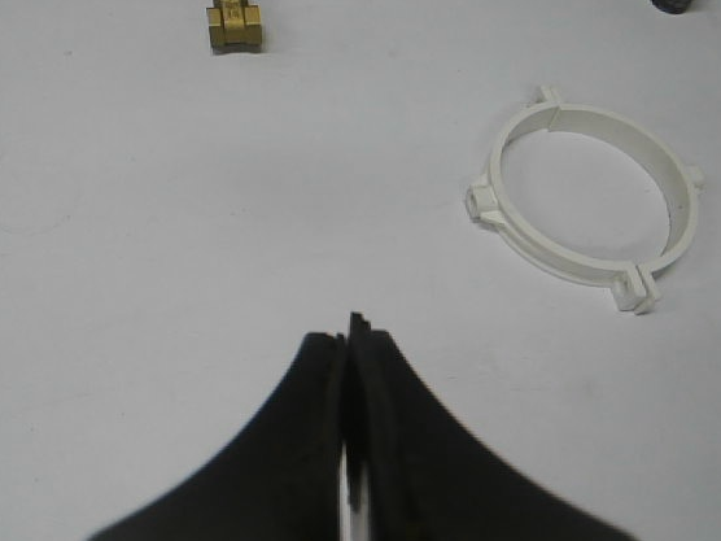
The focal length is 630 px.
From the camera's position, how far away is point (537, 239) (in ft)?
1.167

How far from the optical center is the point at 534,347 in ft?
1.131

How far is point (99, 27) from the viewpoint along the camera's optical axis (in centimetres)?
41.9

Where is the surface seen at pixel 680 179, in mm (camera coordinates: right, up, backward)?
(197, 56, -397)

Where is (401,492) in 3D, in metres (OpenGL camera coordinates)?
(0.004, -0.024, -0.071)

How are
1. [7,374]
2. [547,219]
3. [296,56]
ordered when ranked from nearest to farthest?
1. [7,374]
2. [547,219]
3. [296,56]

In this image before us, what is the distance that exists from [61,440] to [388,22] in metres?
0.337

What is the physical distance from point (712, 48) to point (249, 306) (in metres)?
0.390

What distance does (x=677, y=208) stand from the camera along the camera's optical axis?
0.395m

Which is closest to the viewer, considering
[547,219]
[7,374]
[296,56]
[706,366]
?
[7,374]

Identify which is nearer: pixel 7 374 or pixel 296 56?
pixel 7 374

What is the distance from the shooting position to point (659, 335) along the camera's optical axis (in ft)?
1.167

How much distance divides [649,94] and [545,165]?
10.7 centimetres

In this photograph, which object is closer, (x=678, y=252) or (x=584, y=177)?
(x=678, y=252)

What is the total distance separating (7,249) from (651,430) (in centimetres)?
34.7

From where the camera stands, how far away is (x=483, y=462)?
0.258ft

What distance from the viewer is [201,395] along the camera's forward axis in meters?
0.314

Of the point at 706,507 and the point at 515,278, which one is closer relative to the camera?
the point at 706,507

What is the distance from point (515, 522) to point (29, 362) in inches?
12.01

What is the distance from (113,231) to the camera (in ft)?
1.148

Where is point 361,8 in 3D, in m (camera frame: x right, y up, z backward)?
(0.001, 0.191, -0.453)

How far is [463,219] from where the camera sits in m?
0.378

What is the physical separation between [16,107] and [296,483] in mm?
390
